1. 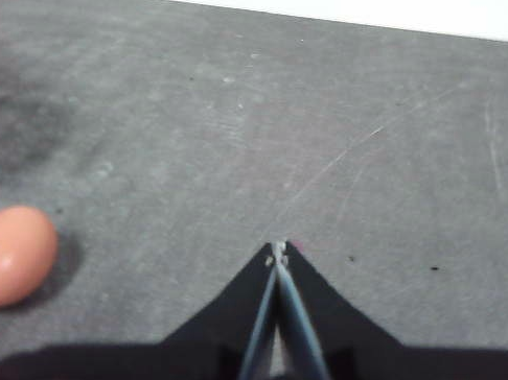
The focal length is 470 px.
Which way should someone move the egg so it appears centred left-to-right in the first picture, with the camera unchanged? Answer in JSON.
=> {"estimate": "right"}
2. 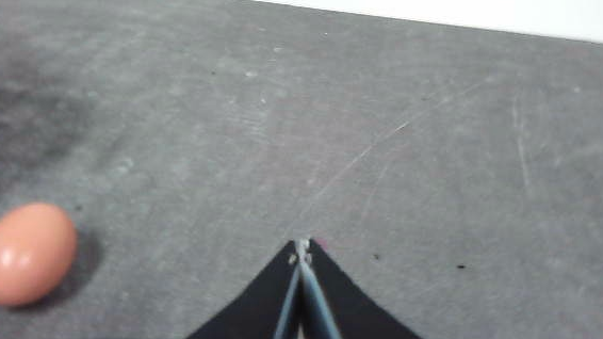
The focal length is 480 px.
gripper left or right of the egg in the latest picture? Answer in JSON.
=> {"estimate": "right"}
